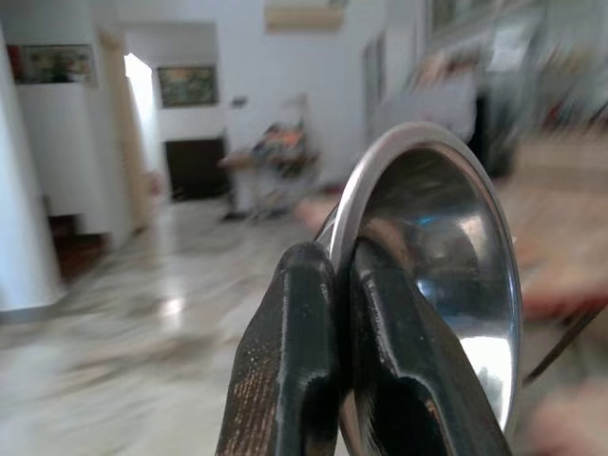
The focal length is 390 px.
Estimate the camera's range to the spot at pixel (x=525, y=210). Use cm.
That's 91.9cm.
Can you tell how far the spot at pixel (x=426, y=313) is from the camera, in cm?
About 6.6cm from the camera.
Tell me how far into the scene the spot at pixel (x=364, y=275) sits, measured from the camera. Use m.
The camera is 0.074m from the spot at pixel (x=364, y=275).
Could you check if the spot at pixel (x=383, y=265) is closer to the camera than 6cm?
Nope.
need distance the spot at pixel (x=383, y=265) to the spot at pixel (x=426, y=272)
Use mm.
Approximately 90mm.
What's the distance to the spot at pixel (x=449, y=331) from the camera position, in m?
It's about 0.066m away.
